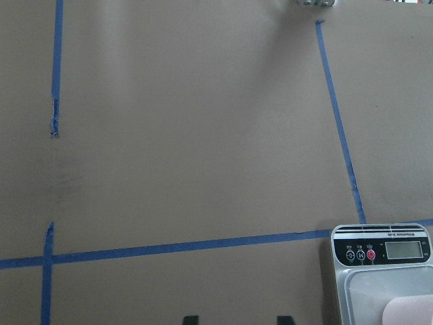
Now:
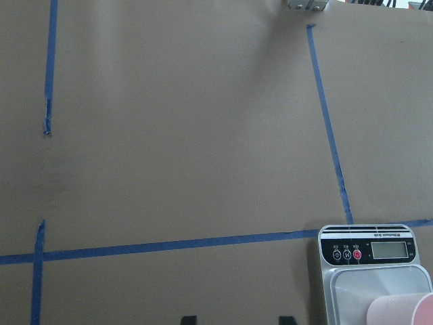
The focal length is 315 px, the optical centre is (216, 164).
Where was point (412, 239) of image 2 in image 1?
[427, 238]
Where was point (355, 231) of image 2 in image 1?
[369, 230]
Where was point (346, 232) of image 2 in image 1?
[360, 232]
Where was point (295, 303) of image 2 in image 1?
[308, 305]
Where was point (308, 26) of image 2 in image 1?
[317, 22]
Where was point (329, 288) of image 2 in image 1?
[343, 290]
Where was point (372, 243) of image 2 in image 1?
[386, 243]
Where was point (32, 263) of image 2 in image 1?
[41, 266]
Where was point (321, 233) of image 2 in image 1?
[333, 234]
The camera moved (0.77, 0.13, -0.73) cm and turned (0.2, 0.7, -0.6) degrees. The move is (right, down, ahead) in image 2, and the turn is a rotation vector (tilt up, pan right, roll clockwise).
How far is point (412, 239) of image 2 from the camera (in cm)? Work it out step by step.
Match in image 1: (427, 238)
Lens distortion: small
With the camera's turn undone = (427, 238) rotated by (-0.2, -0.7, 0.6) degrees = (421, 241)
Shift in x = 421 - 412 = 9 px, too small to triangulate
Depth ≈ 43.5 cm
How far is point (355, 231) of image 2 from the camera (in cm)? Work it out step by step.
Match in image 1: (369, 230)
Lens distortion: small
With the camera's turn undone = (369, 230) rotated by (-0.2, -0.7, 0.6) degrees = (364, 232)
Shift in x = 364 - 355 = 9 px, too small to triangulate
Depth ≈ 42.1 cm
